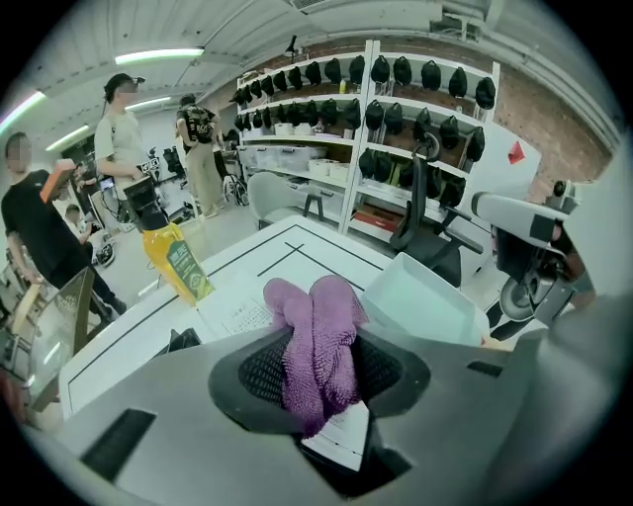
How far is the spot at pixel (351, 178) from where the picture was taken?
Approximately 142.7 cm.

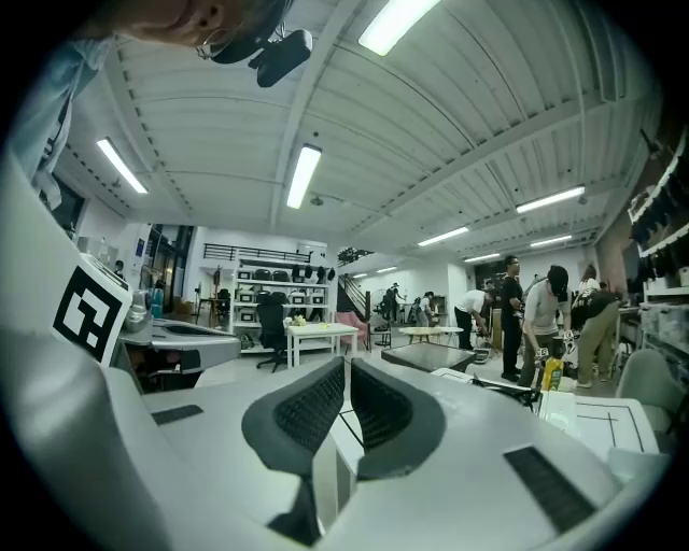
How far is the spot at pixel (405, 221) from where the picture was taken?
Approximately 350.1 cm.

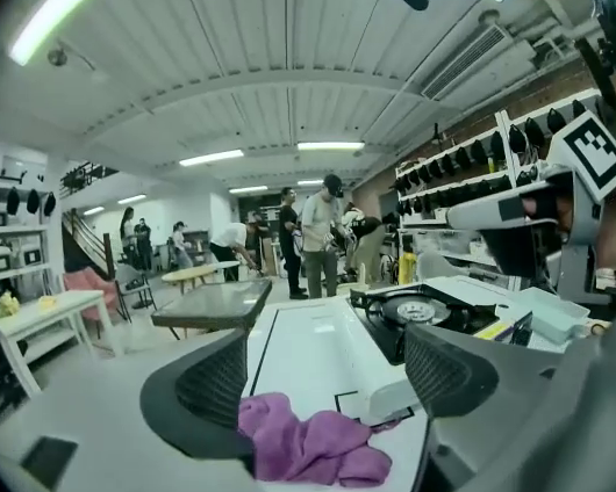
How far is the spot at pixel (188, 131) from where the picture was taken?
Approximately 245.4 cm.

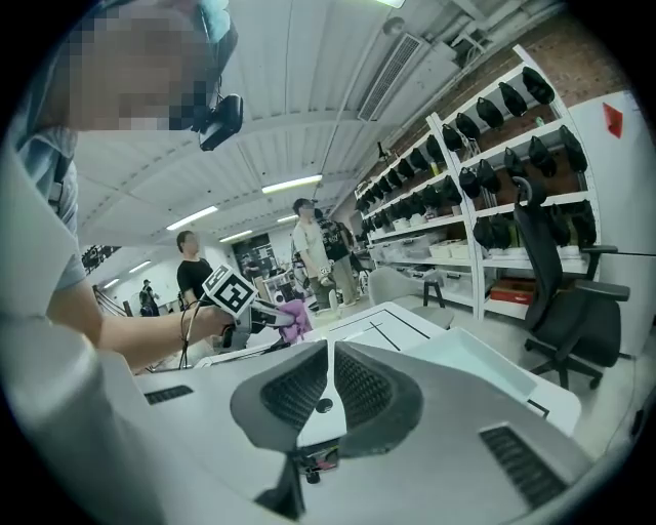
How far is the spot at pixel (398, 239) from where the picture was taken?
Approximately 240.1 cm.

